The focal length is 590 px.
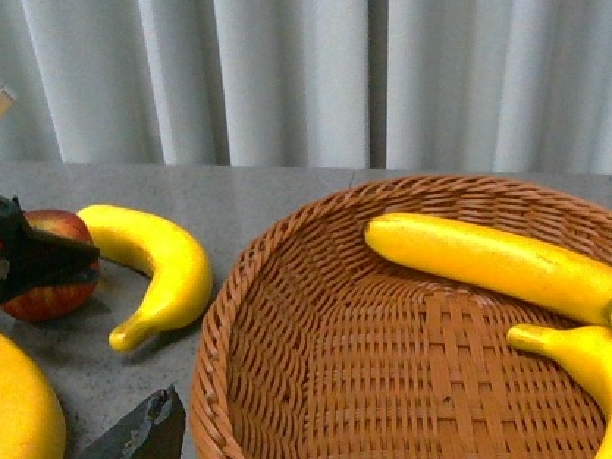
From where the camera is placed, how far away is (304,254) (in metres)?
0.368

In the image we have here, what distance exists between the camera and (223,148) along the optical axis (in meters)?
0.677

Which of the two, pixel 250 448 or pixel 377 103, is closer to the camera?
pixel 250 448

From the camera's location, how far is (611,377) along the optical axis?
26.2 centimetres

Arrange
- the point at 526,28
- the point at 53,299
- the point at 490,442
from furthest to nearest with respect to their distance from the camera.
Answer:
the point at 526,28, the point at 53,299, the point at 490,442

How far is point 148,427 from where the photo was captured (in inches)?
3.39

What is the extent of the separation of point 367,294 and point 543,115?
13.59 inches

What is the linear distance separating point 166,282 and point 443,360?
177 millimetres

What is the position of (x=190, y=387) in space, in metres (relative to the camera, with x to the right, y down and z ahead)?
(-0.065, 0.089, 0.330)

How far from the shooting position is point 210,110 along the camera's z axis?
660 millimetres

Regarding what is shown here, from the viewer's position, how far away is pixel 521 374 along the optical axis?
0.309m

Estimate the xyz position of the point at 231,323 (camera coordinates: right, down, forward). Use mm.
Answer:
(-35, 45, 279)

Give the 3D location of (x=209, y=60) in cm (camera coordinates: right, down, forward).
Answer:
(-10.1, -17.7, 63.7)

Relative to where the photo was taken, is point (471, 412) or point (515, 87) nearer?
point (471, 412)

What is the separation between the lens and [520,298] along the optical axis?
352mm

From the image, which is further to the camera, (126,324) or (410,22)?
(410,22)

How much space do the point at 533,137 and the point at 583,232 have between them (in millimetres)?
268

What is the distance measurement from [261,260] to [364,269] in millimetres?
97

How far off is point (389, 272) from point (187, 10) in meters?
0.367

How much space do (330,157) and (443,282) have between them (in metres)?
0.284

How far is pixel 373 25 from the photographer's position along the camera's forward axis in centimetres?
57.8

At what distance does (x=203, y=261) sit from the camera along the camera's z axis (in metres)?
0.393

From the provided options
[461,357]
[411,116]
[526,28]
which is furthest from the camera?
[411,116]
